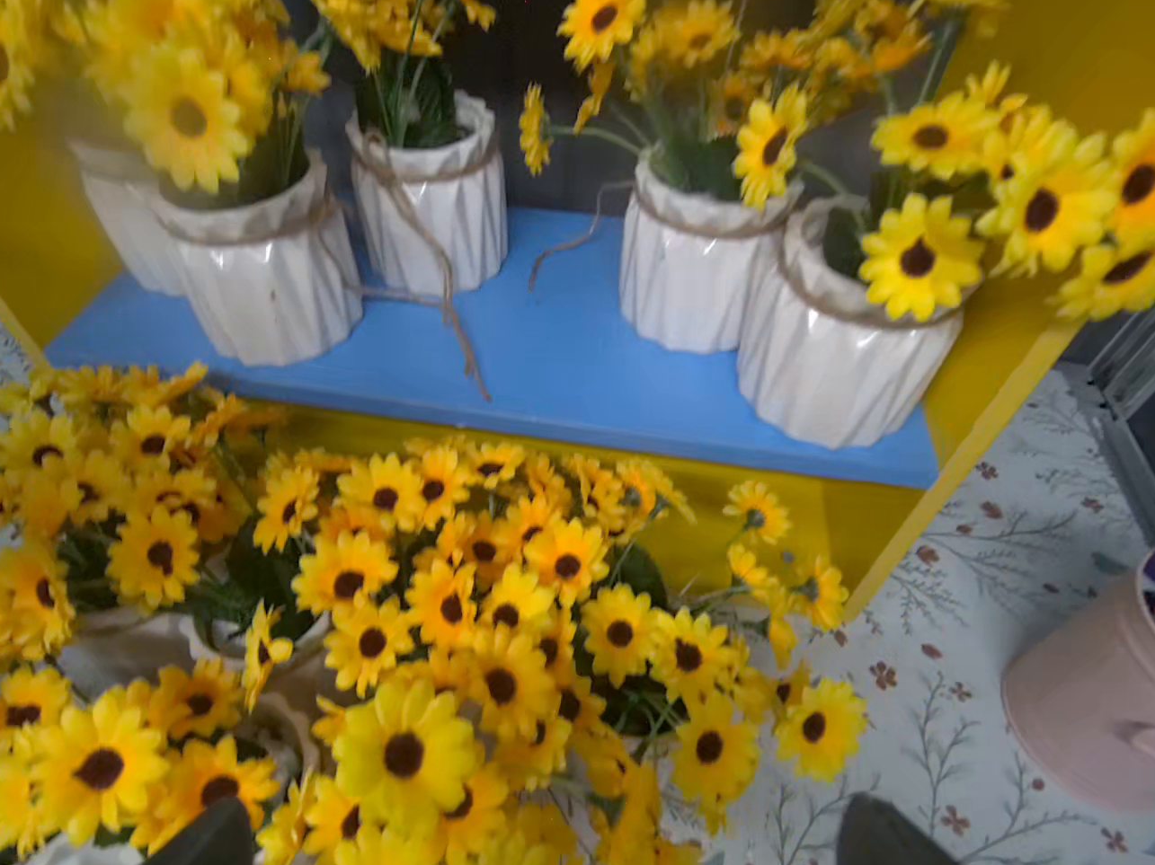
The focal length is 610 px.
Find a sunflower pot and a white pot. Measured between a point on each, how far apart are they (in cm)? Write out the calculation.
Sunflower pot: pixel (268, 260), depth: about 30.1 cm
White pot: pixel (459, 204), depth: about 34.2 cm
Offset across the image: about 9.9 cm
Depth offset = 34.2 - 30.1 = 4.1 cm
Distance = sqrt(offset across the image^2 + depth offset^2) = sqrt(9.9^2 + 4.1^2) = 10.7 cm
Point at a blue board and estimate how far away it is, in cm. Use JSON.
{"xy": [585, 383], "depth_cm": 33.8}
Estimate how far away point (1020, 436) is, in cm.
51.9
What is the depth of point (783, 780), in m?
0.348
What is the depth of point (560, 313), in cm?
37.8
